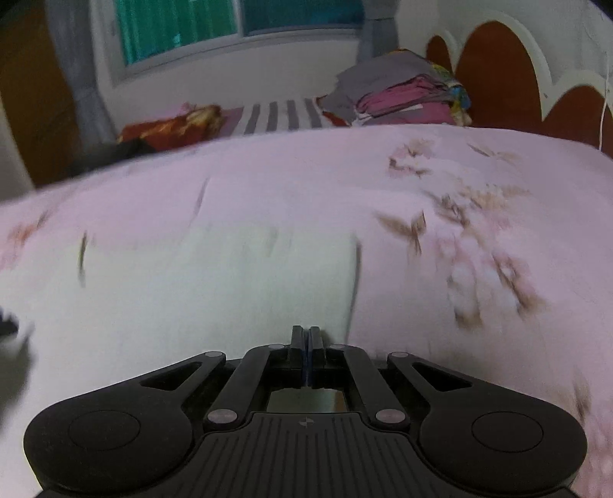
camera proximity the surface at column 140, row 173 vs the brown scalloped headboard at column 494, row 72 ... the surface at column 140, row 173
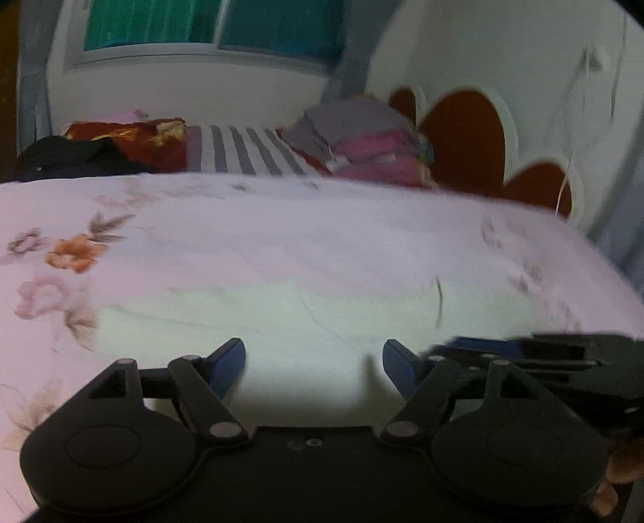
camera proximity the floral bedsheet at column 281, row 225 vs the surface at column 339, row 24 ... the floral bedsheet at column 281, row 225
